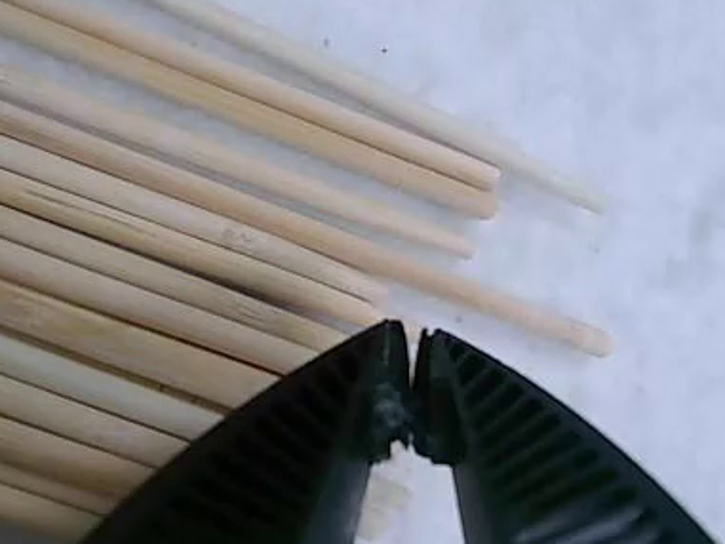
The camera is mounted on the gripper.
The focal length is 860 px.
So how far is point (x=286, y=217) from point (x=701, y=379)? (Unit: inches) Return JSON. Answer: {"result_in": 3.7}
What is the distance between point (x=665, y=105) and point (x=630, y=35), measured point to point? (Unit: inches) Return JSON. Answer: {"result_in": 0.7}
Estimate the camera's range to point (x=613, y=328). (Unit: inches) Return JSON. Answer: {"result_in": 7.1}
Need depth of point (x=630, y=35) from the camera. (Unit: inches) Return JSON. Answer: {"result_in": 7.7}
